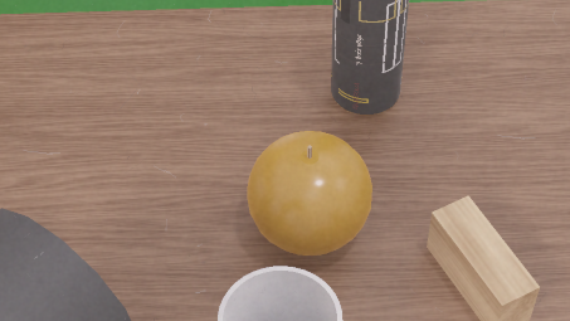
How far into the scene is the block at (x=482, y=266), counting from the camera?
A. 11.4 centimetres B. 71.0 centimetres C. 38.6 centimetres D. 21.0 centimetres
B.
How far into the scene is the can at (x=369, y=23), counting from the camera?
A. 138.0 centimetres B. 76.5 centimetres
B.
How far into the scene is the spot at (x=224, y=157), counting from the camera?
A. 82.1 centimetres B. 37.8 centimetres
A.
